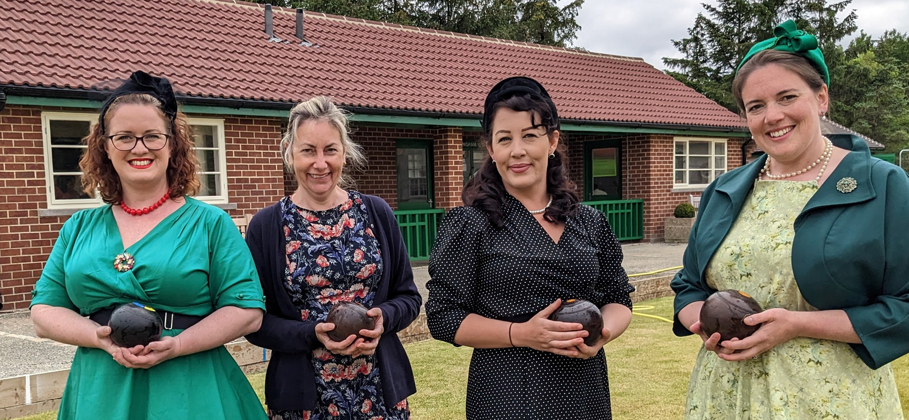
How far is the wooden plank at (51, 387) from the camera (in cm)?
468.8
